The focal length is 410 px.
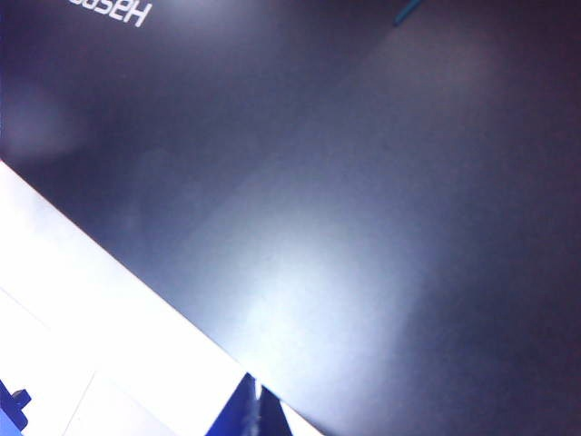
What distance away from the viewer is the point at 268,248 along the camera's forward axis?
0.12m

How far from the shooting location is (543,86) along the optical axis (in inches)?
4.06

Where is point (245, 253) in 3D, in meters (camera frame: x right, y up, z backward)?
(-0.015, -0.011, -0.123)

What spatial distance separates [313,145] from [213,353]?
120 mm

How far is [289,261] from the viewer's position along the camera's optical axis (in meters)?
0.12

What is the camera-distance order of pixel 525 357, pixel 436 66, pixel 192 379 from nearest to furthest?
pixel 525 357 → pixel 436 66 → pixel 192 379

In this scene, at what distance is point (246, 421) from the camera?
80mm

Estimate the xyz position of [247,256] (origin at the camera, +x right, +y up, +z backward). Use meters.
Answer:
(-0.014, -0.012, -0.123)

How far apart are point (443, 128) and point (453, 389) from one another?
0.06m

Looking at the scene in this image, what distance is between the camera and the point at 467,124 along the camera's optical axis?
108mm

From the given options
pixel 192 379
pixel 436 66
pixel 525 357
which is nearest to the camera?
pixel 525 357

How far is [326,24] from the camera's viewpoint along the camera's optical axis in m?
0.13

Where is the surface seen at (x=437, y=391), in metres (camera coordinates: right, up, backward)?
(0.032, -0.040, -0.094)

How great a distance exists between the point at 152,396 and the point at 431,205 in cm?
16.8

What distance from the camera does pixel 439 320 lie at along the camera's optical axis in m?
0.10

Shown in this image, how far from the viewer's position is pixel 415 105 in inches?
4.52

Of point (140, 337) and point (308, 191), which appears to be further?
point (140, 337)

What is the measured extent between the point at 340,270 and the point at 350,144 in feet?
0.12

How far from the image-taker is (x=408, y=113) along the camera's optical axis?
0.12 meters

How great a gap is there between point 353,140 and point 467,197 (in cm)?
3.5

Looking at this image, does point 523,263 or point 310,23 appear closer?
point 523,263

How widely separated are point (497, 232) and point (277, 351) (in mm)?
63

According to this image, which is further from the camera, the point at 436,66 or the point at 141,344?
the point at 141,344
